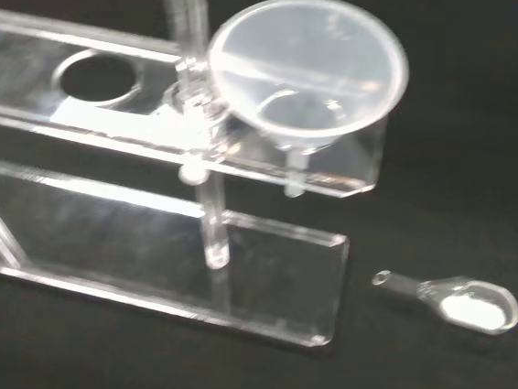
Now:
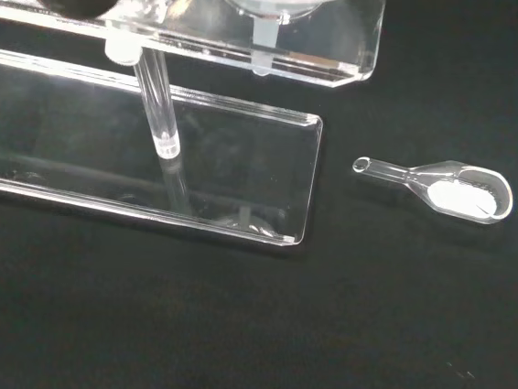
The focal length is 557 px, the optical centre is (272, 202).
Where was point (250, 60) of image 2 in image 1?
[286, 179]
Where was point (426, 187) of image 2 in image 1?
[439, 299]
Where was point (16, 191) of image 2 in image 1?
[88, 293]
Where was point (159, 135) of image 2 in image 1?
[212, 246]
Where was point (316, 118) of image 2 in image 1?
[343, 238]
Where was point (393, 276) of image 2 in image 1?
[411, 379]
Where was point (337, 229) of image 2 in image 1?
[360, 333]
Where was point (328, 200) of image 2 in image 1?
[352, 308]
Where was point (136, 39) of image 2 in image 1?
[206, 164]
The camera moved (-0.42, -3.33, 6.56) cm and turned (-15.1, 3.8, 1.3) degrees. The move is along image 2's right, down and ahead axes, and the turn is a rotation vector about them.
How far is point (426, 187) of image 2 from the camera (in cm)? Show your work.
Match in image 1: (439, 299)
Lens distortion: small
With the camera's turn undone = (439, 299) rotated by (15.1, -3.8, -1.3) degrees = (398, 147)
Shift in y = 147 − 187 = -40 px
Pixels from centre = 147 − 202 = -55 px
Depth = (focal length × move down − pixels from centre × move ahead) ÷ shift = (557 × (-3.33) − (-55) × 6.56) ÷ (-40) = (-1854.81 − (-360.8)) ÷ (-40) = -1494.01 ÷ (-40) = 37.4 cm
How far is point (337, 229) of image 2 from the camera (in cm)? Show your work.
Match in image 1: (360, 333)
Lens distortion: small
With the camera's turn undone = (360, 333) rotated by (15.1, -3.8, -1.3) degrees = (322, 182)
Shift in y = 182 − 229 = -47 px
Pixels from centre = 182 − 202 = -20 px
Depth = (focal length × move down − pixels from centre × move ahead) ÷ shift = (557 × (-3.33) − (-20) × 6.56) ÷ (-47) = (-1854.81 − (-131.2)) ÷ (-47) = -1723.61 ÷ (-47) = 36.7 cm
